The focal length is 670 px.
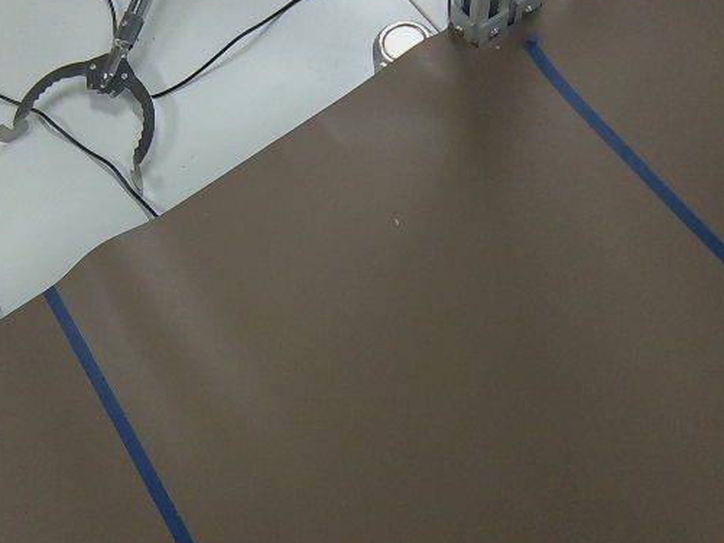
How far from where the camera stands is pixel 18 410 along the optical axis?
46.1 cm

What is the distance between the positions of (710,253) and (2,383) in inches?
19.59

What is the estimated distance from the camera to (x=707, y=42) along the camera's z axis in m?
0.51

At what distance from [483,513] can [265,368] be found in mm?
169

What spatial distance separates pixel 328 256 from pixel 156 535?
21.8cm

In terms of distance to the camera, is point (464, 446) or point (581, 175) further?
point (581, 175)

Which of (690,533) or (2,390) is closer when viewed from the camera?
(690,533)

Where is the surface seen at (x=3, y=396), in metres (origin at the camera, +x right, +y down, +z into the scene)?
(-0.254, 0.089, 0.466)

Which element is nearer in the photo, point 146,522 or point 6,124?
point 146,522

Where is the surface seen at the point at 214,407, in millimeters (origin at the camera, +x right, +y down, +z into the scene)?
(-100, 93, 451)

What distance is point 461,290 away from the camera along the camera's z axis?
0.46m

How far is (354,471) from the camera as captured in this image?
0.43 m

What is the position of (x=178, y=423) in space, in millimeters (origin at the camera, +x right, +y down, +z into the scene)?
(-124, 103, 449)

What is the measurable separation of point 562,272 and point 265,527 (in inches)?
10.20

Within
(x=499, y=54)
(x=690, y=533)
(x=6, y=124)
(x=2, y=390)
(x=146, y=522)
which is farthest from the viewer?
(x=6, y=124)

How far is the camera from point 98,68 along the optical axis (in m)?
0.65

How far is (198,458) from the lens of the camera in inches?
17.36

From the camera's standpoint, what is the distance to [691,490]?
1.346 feet

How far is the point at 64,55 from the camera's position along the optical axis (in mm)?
684

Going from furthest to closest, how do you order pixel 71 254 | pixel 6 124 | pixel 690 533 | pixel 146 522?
pixel 6 124 → pixel 71 254 → pixel 146 522 → pixel 690 533

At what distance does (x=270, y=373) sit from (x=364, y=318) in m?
0.07

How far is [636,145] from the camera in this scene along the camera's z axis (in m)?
0.48

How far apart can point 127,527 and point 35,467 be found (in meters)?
0.08
